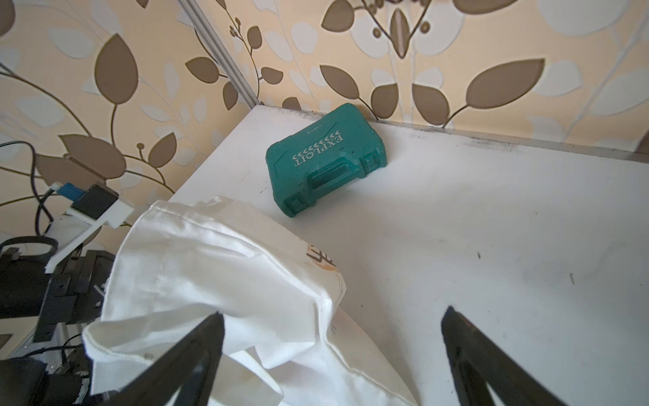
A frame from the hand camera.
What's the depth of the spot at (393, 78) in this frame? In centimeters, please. 46.5 cm
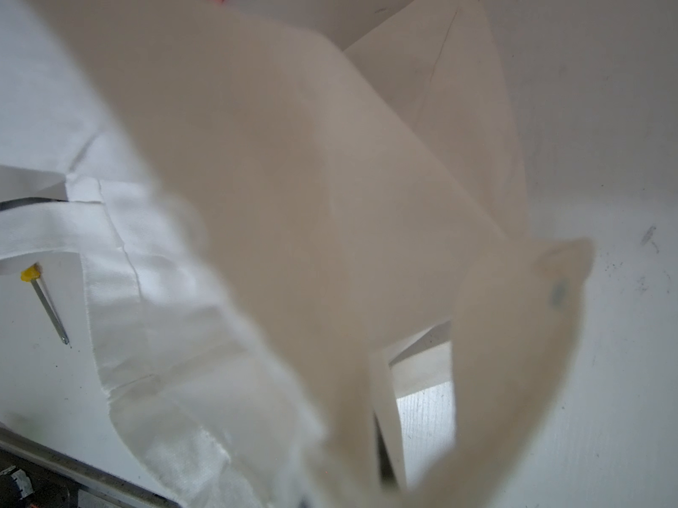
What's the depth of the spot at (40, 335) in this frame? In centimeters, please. 39.8 cm
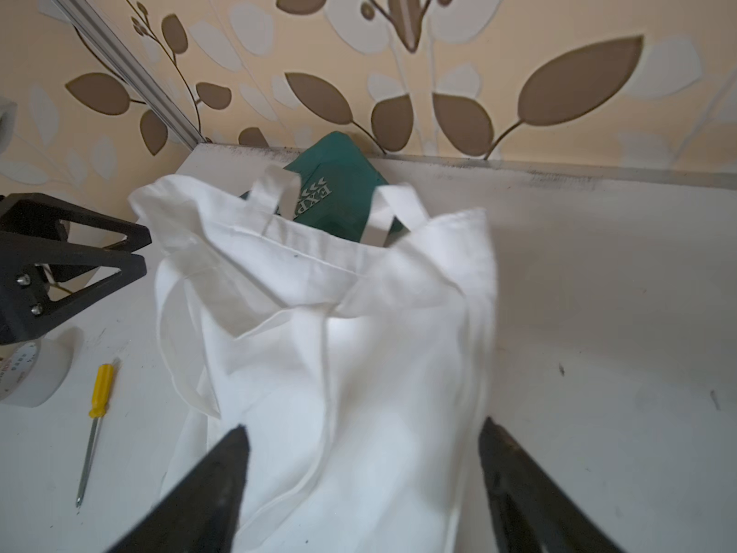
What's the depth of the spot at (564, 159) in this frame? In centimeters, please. 39.8 cm
